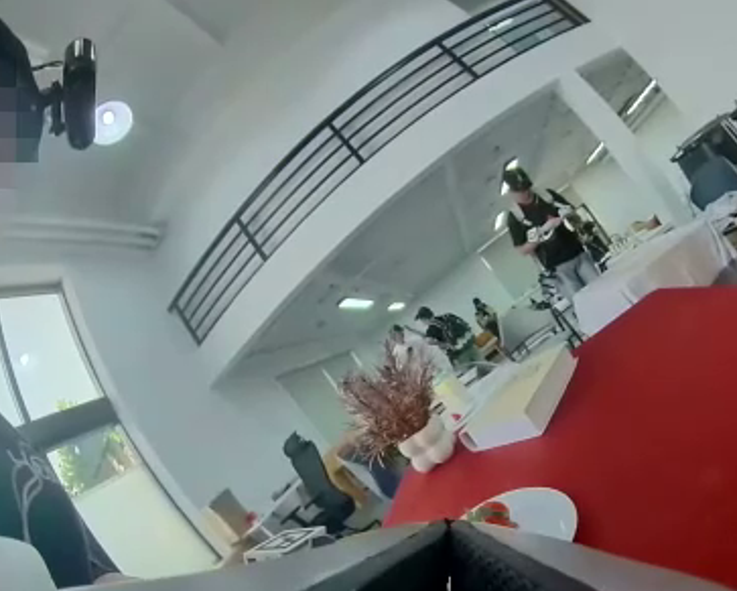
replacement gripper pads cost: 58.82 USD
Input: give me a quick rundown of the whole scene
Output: It's a tilted view of a bright, high-ceilinged indoor space with a railed balcony above and windows on the left. A red surface in front holds several items, including a plant arrangement and a white box. A few people are in the background near tables and office chairs.
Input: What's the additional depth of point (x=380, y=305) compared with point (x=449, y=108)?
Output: 2.96m.
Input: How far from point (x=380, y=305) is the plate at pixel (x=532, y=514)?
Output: 5.72m.
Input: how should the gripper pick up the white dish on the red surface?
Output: Grip it gently by the rim and keep it level so the red item on it doesn't slide off.
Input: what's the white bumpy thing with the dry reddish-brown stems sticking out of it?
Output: a vase
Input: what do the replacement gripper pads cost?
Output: 58.82 USD
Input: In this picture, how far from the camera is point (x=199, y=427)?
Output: 3.27m.
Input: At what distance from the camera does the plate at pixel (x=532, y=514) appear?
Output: 0.20m.
